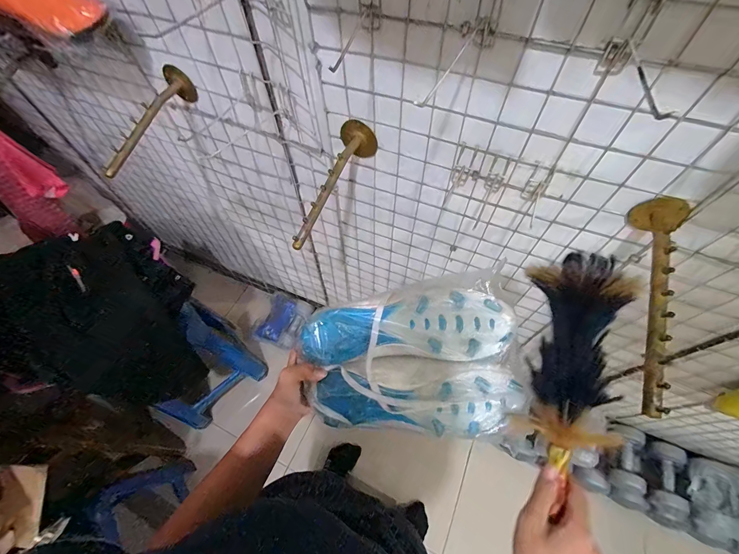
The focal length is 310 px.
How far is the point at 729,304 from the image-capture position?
21.64 inches

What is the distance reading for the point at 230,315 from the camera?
4.989 ft

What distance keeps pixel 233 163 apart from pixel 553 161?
0.733 meters

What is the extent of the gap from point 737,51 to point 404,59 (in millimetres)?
352

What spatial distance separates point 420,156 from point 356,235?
0.341 m

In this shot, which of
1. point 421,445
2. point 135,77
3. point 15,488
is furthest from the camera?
point 421,445

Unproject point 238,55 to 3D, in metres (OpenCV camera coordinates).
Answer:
(-0.228, -0.387, 0.550)

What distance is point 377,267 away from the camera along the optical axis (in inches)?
36.93

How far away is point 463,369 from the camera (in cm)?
36.4

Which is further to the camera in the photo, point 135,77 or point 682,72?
point 135,77

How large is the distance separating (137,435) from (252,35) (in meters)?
1.237

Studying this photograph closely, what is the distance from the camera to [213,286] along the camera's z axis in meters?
1.659

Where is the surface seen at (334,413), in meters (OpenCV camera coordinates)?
(-0.041, 0.165, 0.378)

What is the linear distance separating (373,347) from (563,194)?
1.331 feet

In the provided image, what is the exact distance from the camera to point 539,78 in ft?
1.310

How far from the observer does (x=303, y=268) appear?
1180 millimetres

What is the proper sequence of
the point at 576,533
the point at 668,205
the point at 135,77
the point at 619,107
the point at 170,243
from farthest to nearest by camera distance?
the point at 170,243, the point at 135,77, the point at 668,205, the point at 619,107, the point at 576,533

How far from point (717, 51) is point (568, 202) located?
0.233m

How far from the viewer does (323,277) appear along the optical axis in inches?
45.33

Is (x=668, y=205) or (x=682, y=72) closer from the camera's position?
(x=682, y=72)

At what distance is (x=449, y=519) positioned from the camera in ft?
3.599

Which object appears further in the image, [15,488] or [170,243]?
[170,243]

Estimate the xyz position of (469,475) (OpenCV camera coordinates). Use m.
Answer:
(0.363, 0.722, 1.144)
